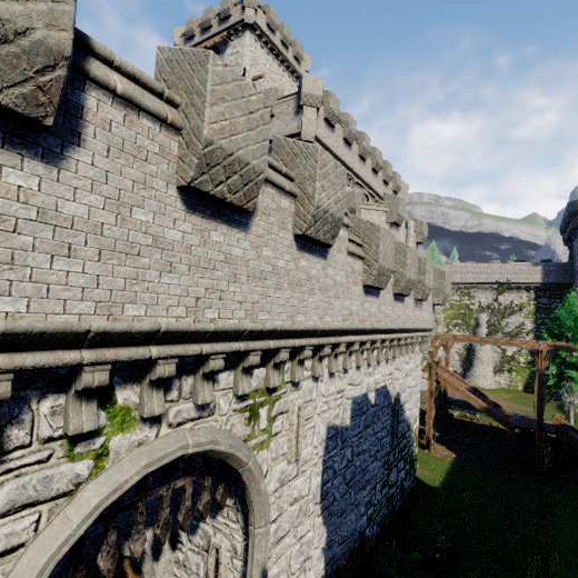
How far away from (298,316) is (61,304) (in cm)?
474

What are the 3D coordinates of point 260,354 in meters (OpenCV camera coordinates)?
(-0.54, 1.25, 6.75)

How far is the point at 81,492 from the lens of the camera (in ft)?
14.1

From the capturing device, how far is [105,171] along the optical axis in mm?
4089

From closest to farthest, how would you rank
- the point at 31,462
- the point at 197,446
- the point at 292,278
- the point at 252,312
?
the point at 31,462 < the point at 197,446 < the point at 252,312 < the point at 292,278

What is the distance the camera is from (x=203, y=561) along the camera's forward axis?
820 cm

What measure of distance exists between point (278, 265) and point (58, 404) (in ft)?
13.9

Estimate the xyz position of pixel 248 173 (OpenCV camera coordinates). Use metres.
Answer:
(-0.63, -1.76, 5.49)

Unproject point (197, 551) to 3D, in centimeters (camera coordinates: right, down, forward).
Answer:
(-220, 631, 834)

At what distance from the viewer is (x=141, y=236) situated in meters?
4.49

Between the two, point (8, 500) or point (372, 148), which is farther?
point (372, 148)

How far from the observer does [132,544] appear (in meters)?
5.65

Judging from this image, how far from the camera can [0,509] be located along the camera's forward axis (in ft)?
12.1

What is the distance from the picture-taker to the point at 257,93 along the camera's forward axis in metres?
5.55

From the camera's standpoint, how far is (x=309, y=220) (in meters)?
7.24

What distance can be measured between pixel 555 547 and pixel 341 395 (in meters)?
11.5

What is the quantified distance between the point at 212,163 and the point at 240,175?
22.0 inches

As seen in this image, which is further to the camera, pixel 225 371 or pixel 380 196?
pixel 380 196

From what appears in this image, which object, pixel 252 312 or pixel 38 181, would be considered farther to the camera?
pixel 252 312

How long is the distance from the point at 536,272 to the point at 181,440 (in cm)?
5111

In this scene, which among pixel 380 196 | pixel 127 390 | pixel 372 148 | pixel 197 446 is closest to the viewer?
pixel 127 390

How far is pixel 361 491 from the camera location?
12.4 meters

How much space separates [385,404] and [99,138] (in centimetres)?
1356
